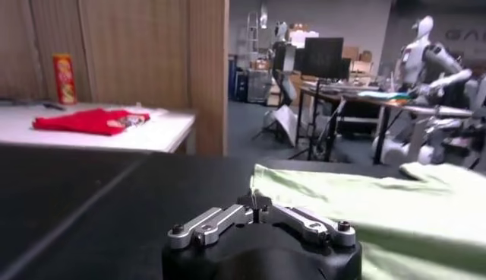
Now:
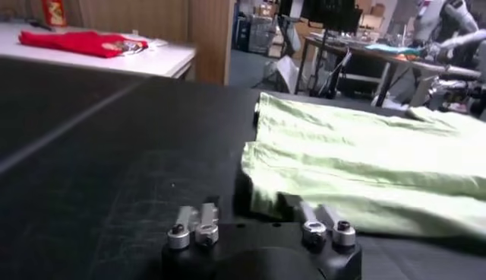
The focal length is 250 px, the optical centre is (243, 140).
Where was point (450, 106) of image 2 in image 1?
[452, 142]
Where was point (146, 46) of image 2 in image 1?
[148, 118]
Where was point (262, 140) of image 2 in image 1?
hidden
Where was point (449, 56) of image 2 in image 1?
[440, 95]
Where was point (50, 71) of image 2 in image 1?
[58, 157]
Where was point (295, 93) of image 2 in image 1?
[296, 140]
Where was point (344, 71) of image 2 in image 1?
[341, 114]
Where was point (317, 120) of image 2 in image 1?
[311, 192]
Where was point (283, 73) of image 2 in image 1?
[282, 122]
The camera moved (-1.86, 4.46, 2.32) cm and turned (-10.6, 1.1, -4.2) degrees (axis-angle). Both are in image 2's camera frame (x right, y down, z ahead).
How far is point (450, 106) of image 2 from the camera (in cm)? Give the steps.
Match in image 1: (452, 142)
Lens distortion: small
Corrected for the turn = (452, 142) rotated by (10.6, -1.1, 4.2) degrees = (447, 111)
Shift in y = 111 - 106 = 5 px, too small to triangulate
Depth: about 274.8 cm
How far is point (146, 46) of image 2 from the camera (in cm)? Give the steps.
Match in image 1: (148, 118)
Lens distortion: small
Corrected for the turn = (148, 118) rotated by (10.6, -1.1, 4.2) degrees = (142, 62)
Shift in y = 62 - 46 = 16 px
Pixels from centre = 62 - 140 = -78 px
Depth = (focal length * move down - pixels from centre * move ahead) / shift = (250 * 4.46 - (-78) * 2.32) / 16 = (1115 - (-180.96)) / 16 = 1295.96 / 16 = 81.0 cm
